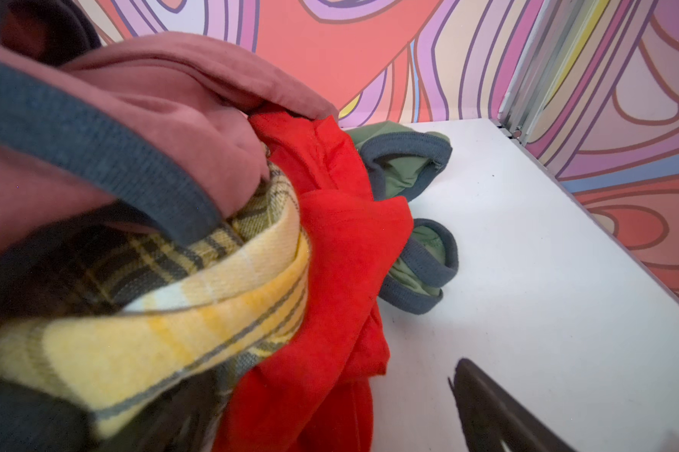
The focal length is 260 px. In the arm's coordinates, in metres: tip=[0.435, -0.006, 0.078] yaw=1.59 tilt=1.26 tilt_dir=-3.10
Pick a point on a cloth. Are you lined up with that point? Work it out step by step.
Cloth: at (298, 408)
Where the gripper would land if lowered vertically: (326, 380)
Error right in the image ≈ -0.010 m
Error up in the image ≈ -0.008 m
Image right, in the arm's axes = (cos(yaw), sin(yaw)) = (cos(1.59), sin(1.59)) = (-0.019, 1.000)
Image up, in the arm's axes = (-sin(yaw), cos(yaw)) = (-1.000, -0.019)
Move = error right · image right + error up · image up = -0.010 · (-0.019, 1.000) + (-0.008) · (-1.000, -0.019) = (0.008, -0.010) m
Target = tip + move = (0.435, -0.006) + (0.008, -0.010) = (0.443, -0.016) m
Distance to move = √(0.008² + (-0.010)²) = 0.013 m
Lined up (within 0.02 m)? 0.013 < 0.02, so yes
